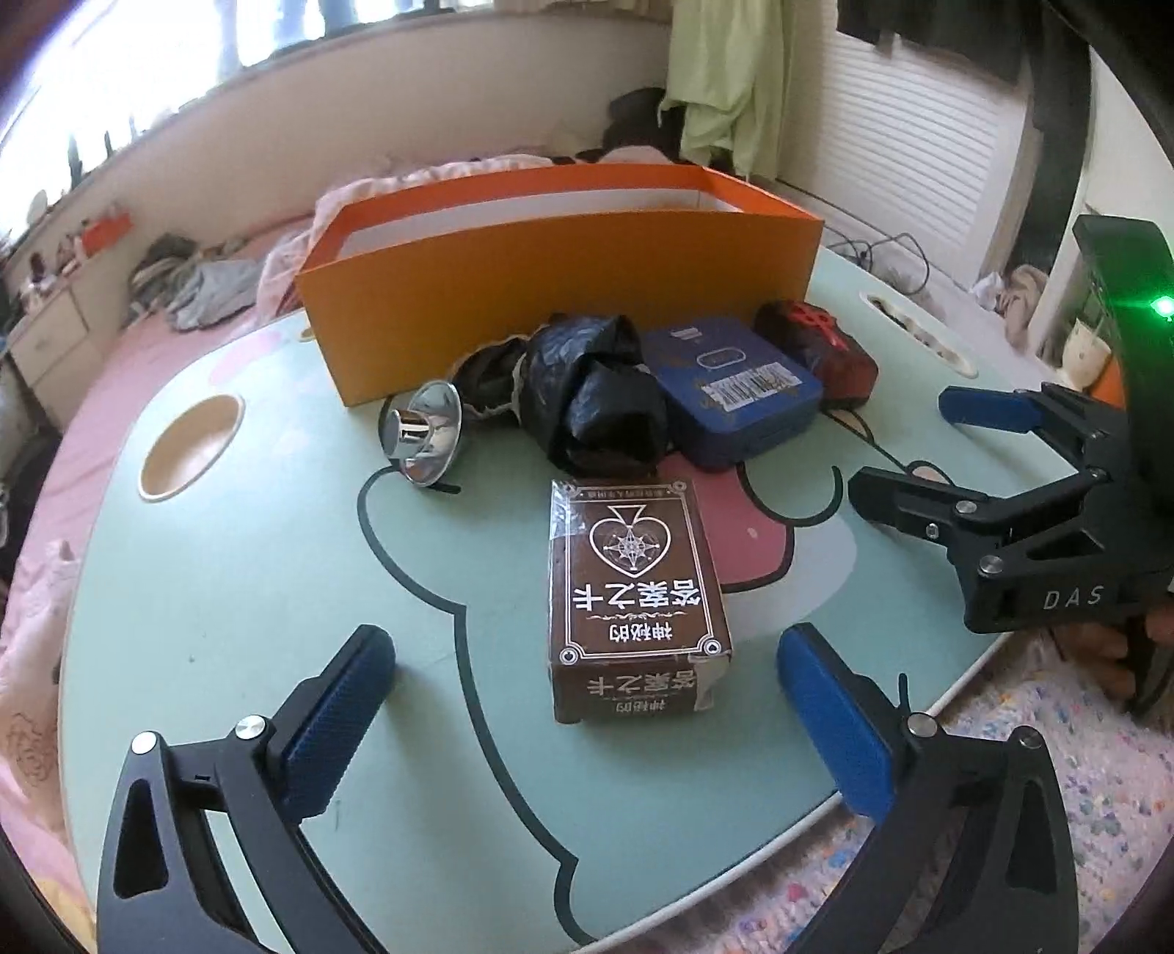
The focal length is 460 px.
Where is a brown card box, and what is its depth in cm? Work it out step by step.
Location: (637, 617)
Edges: (551, 602), (721, 601)
Size in the image = sqrt((721 - 551)**2 + (602 - 601)**2) = 170 px
Real size ~ 3.7 cm
Distance from the camera = focal length * real size / size in the image = 460 * 3.7 / 170 = 10.0 cm
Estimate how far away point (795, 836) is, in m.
0.08
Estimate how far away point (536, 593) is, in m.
0.13
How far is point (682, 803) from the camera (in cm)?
8.9
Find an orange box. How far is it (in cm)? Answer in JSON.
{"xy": [430, 273], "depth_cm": 14.5}
